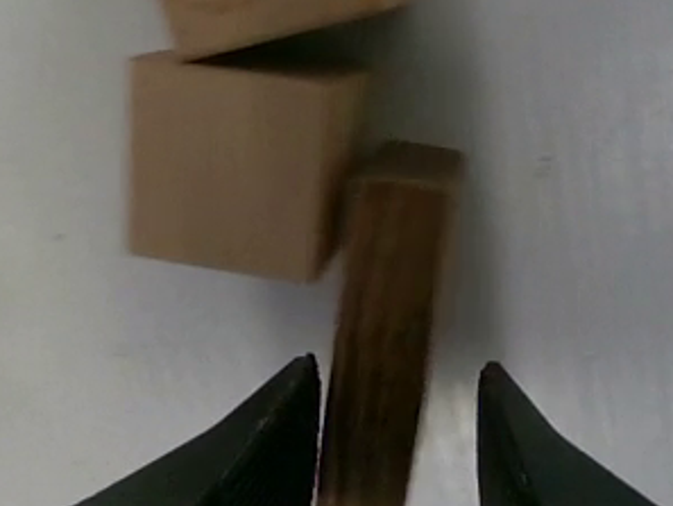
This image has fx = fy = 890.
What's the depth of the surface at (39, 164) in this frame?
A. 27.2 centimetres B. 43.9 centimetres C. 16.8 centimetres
C.
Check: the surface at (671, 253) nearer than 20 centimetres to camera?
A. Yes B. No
A.
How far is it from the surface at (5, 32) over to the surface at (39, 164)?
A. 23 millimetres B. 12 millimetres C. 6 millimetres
A.
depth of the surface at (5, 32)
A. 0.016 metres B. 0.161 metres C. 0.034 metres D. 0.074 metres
B.
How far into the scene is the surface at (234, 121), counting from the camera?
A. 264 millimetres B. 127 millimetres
B.
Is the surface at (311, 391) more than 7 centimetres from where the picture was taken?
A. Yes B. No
A.
